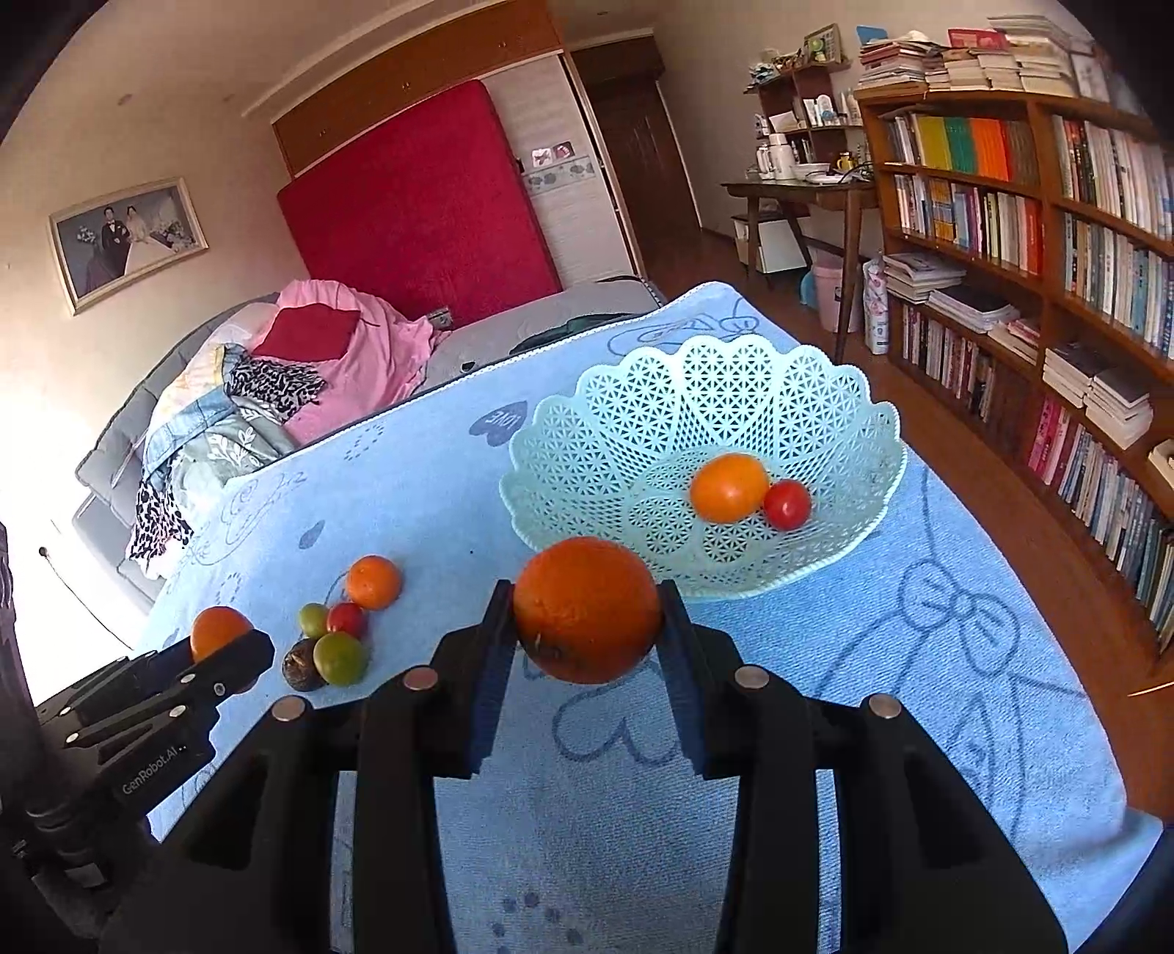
**Question:** Suppose a cable pulls the round orange at column 588, row 610 and the small red tomato at column 787, row 505 toward the lens at the same speed. Does the round orange at column 588, row 610 arrive first?
**Answer:** Yes

**Question:** If someone said the round orange at column 588, row 610 is to the right of the small red tomato at column 787, row 505 in this photo, would they be wrong?
**Answer:** Yes

**Question:** Of the statements the small red tomato at column 787, row 505 is nearer or the round orange at column 588, row 610 is nearer, regarding closeness to the lens, which one is an error?
**Answer:** The small red tomato is nearer

**Question:** If this photo were rotated 180 degrees, which side would the small red tomato at column 787, row 505 be on, right or left?
**Answer:** Left

